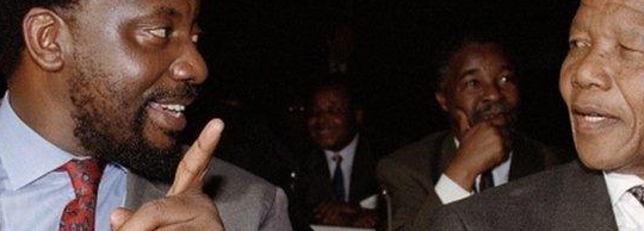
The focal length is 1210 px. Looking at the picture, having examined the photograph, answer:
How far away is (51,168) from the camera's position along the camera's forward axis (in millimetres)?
2315

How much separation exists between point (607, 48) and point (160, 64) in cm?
90

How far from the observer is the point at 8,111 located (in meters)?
2.41

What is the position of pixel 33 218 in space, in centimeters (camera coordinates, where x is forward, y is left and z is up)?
(229, 55, -20)

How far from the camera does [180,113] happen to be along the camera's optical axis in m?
2.33

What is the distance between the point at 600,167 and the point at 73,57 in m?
1.07

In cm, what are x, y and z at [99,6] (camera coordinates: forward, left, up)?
(232, 43, 21)

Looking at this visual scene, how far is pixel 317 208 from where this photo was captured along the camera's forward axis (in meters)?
5.95

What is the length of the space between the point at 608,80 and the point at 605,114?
0.07 metres

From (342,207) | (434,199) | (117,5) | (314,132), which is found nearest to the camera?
(117,5)

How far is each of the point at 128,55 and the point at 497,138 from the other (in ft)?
6.98

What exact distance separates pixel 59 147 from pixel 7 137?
110mm

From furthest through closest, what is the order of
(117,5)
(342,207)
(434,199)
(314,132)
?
(314,132), (342,207), (434,199), (117,5)

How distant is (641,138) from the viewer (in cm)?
242

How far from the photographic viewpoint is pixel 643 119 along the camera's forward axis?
242cm

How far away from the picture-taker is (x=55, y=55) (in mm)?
2349

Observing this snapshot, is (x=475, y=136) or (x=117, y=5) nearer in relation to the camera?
(x=117, y=5)

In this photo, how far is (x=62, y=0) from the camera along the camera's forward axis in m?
2.36

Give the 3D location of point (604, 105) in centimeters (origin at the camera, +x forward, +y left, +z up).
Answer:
(243, -57, 2)

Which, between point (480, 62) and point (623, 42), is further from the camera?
point (480, 62)

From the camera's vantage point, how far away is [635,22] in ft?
7.93

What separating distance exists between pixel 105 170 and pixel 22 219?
203 mm

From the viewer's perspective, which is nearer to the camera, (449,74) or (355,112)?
(449,74)
